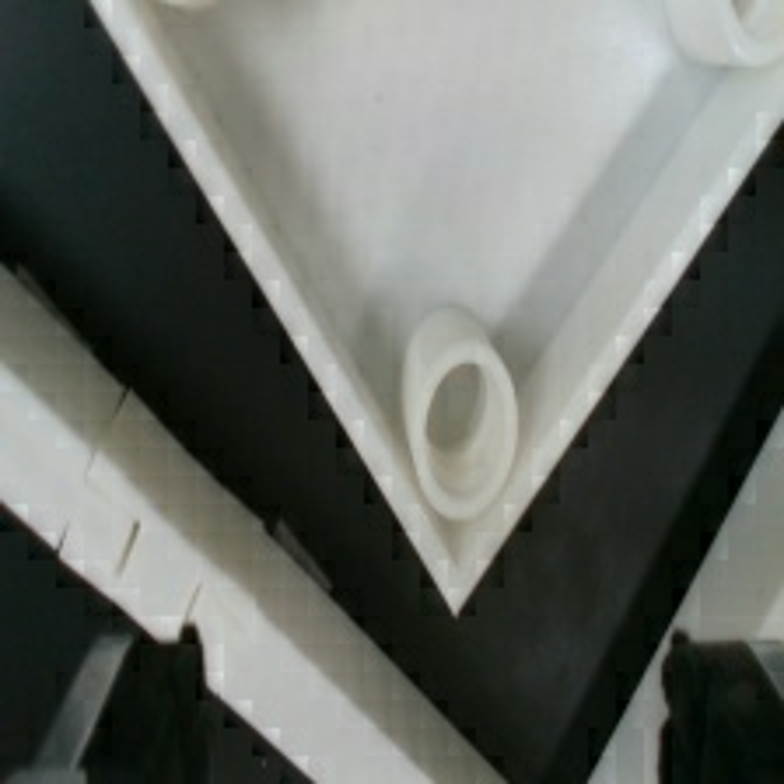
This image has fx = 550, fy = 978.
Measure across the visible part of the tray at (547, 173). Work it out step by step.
Real span ≈ 14.0 cm
Opposite edges: (276, 306), (691, 59)
Span in pixels = sqrt((691 - 276)^2 + (306 - 59)^2) = 483 px
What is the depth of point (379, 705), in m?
0.184
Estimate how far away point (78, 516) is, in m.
0.153
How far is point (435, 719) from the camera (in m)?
0.202
